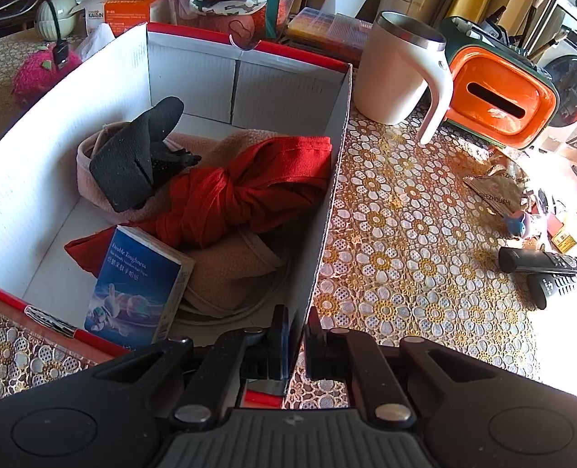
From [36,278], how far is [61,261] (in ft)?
0.090

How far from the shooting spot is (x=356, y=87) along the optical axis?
0.414 meters

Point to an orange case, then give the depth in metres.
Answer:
[502,97], 0.383 metres

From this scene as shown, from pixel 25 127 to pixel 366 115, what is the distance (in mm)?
384

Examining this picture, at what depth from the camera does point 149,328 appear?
0.185m

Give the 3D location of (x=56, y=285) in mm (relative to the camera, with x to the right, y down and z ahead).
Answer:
(-183, 41, 222)

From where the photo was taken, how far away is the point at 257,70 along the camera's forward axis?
296 millimetres

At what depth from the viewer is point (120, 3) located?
0.401 metres

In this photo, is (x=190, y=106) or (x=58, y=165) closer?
(x=58, y=165)

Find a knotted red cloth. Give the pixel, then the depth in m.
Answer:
(247, 193), 0.195 m

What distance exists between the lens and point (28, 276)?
21.3 centimetres

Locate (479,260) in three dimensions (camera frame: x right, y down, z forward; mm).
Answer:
(202, 28, 320)

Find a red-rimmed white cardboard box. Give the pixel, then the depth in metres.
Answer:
[247,79], 0.306 metres

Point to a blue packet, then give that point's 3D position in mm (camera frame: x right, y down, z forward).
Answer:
[138, 279], at (-89, 27, 187)

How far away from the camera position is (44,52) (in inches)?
10.99

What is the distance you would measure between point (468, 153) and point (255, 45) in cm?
33.1

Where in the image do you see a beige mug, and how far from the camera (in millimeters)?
(392, 70), 349 millimeters

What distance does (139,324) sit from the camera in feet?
0.606

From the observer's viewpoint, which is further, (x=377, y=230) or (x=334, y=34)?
(x=334, y=34)

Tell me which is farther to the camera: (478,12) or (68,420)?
(478,12)

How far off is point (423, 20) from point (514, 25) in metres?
0.459

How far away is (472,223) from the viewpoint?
349mm
